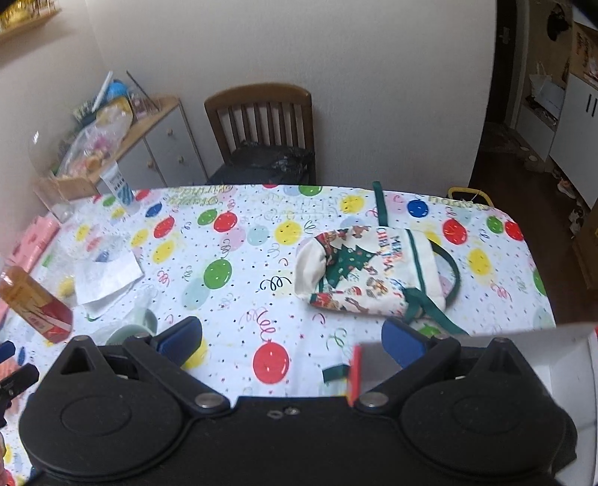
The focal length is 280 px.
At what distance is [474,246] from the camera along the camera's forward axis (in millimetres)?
358

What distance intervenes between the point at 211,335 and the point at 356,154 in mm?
1021

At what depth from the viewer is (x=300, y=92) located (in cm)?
84.6

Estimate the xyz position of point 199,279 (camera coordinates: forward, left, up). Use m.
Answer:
(0.391, 0.137, -0.034)

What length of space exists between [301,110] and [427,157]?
580mm

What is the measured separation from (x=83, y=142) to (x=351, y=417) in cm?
99.4

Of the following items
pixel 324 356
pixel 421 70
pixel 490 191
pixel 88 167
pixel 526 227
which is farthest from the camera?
pixel 490 191

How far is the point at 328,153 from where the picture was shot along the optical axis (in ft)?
3.725

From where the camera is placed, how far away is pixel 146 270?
418 mm

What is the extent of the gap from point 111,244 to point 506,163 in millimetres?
2528

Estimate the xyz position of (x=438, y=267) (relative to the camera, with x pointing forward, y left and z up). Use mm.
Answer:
(346, -199, -17)

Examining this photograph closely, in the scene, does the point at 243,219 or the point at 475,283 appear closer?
the point at 475,283

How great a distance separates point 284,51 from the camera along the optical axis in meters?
0.811

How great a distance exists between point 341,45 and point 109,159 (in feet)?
2.861

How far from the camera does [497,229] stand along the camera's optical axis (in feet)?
1.219

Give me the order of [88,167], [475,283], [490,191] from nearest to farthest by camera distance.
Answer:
[475,283]
[88,167]
[490,191]

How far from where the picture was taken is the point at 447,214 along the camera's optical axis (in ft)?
1.334

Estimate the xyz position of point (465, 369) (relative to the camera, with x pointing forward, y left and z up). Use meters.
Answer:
(0.075, -0.058, -0.038)

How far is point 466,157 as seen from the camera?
100.7cm

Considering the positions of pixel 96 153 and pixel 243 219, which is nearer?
pixel 243 219

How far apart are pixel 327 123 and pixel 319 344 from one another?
0.967 meters

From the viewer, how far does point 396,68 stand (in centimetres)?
79.6

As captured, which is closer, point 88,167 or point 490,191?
point 88,167
